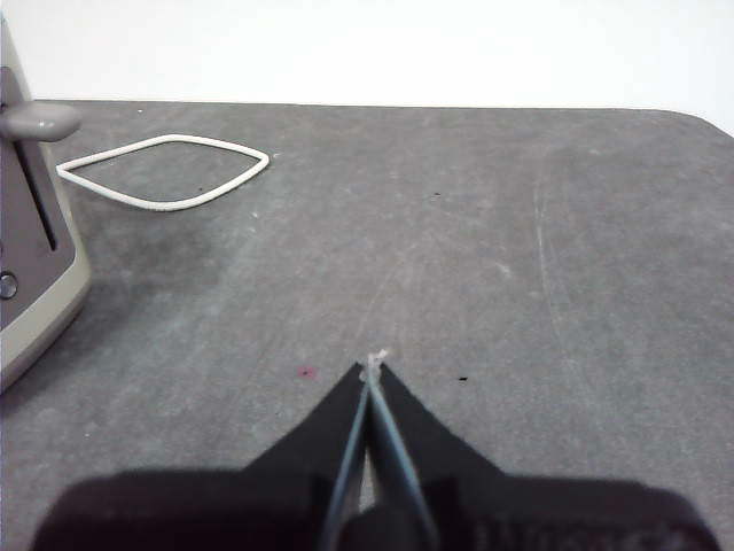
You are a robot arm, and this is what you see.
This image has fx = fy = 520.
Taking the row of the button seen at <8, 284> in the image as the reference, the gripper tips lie below it.
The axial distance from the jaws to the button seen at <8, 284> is 12.4 cm.
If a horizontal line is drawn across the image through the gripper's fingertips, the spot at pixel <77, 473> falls below it.
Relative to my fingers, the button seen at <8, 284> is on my left.
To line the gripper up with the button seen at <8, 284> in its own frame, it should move 18.2 cm left and 2.6 cm down.
